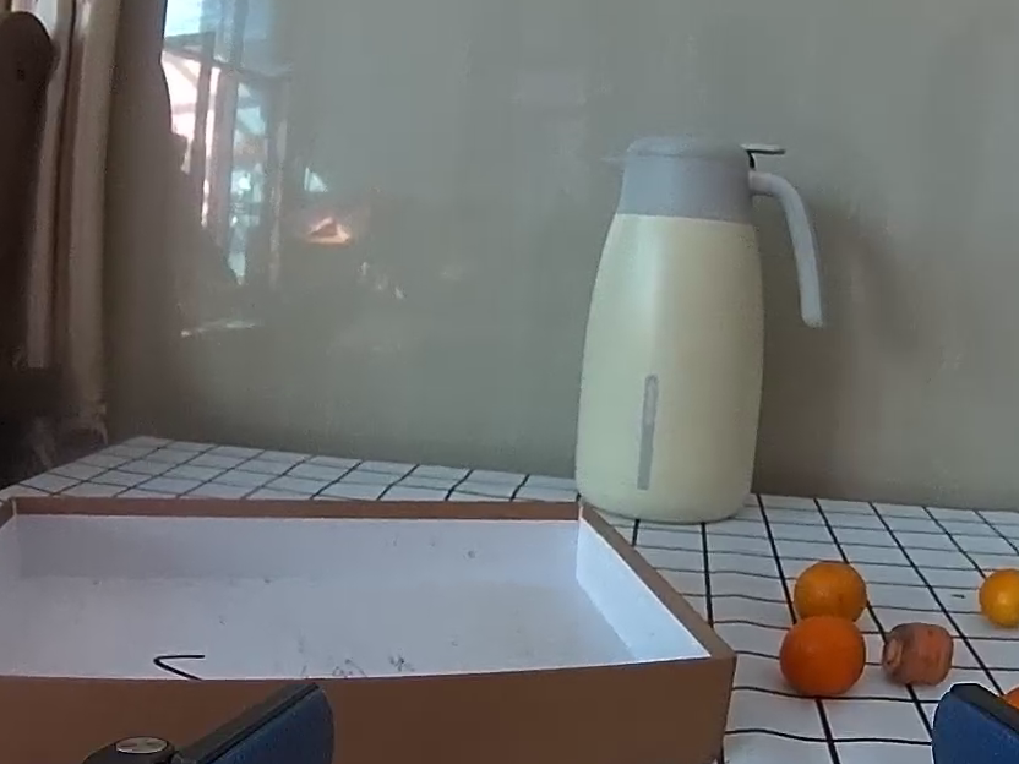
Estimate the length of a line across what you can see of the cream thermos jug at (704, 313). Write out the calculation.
Physical span ≈ 27.1 cm
Opposite edges: (680, 522), (725, 144)
Span in the image = √((725 - 680)² + (522 - 144)²) = 381 px
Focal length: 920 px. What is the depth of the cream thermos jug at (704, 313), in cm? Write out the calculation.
Depth = focal length · physical span / span in the image = 920 · 27.1 / 381 = 65.4 cm
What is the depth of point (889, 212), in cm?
74.2
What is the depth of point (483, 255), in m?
0.767
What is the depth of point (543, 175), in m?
0.750
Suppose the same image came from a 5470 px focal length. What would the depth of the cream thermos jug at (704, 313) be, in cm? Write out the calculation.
Depth = focal length · physical span / span in the image = 5470 · 27.1 / 381 = 389.1 cm
